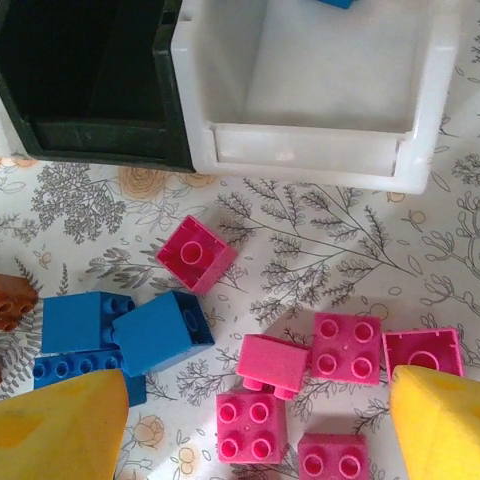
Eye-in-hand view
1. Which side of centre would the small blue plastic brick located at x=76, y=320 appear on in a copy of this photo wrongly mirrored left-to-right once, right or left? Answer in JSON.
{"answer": "right"}
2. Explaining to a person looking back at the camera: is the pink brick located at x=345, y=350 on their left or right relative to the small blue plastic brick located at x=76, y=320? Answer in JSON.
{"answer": "left"}
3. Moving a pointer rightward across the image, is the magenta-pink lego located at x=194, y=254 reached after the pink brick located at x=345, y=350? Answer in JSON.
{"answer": "no"}
